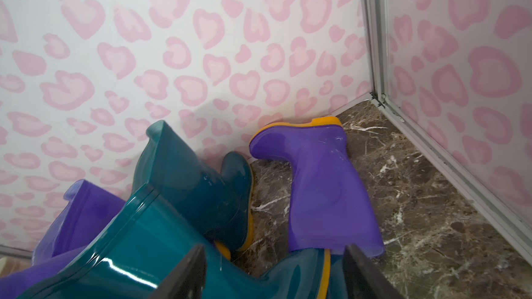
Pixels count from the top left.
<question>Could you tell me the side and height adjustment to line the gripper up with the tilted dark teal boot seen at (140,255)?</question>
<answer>You'd go 0.151 meters to the left and 0.128 meters down.</answer>
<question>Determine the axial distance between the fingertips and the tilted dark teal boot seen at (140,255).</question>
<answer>0.089 meters.</answer>
